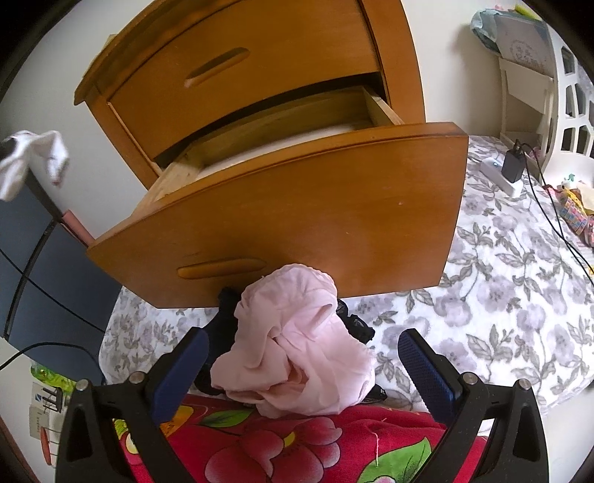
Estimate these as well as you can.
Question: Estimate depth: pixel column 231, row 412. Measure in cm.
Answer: 13.9

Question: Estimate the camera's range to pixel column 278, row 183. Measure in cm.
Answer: 11.6

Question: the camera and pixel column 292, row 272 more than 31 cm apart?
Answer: no

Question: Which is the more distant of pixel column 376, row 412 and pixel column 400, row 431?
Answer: pixel column 376, row 412

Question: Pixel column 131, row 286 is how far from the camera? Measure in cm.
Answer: 24.5

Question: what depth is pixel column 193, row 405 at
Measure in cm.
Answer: 14.9

